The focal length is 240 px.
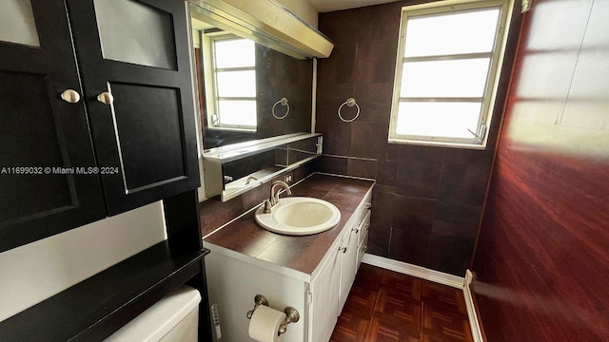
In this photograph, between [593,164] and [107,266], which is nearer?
[593,164]

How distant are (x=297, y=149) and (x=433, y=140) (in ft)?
3.77

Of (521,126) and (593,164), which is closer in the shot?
(593,164)

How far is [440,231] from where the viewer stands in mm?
2064

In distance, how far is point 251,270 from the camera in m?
1.14

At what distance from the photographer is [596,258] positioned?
72 centimetres

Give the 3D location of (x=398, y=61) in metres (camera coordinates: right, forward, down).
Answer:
(0.77, 1.96, -0.91)

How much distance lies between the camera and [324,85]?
2.20m

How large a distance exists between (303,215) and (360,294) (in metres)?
0.90

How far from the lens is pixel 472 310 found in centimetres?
179

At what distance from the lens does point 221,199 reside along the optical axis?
1.22 meters

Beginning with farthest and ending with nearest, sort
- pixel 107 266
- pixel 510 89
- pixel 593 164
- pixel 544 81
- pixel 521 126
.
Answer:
pixel 510 89 > pixel 521 126 > pixel 544 81 > pixel 107 266 > pixel 593 164

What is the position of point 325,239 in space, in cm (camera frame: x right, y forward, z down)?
(11, 126, 37)

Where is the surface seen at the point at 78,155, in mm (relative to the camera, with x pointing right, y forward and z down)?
(-546, 575, -38)

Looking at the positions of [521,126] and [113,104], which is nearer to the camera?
[113,104]

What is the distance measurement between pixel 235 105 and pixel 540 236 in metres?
1.65

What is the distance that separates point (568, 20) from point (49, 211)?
6.37ft

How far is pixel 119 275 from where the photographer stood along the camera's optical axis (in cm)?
90

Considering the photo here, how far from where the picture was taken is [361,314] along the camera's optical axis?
180cm

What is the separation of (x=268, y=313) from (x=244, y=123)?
1.08m

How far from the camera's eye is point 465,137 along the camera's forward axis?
1919 mm

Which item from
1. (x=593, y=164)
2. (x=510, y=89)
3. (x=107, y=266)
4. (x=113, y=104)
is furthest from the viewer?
(x=510, y=89)

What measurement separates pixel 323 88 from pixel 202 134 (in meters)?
1.35
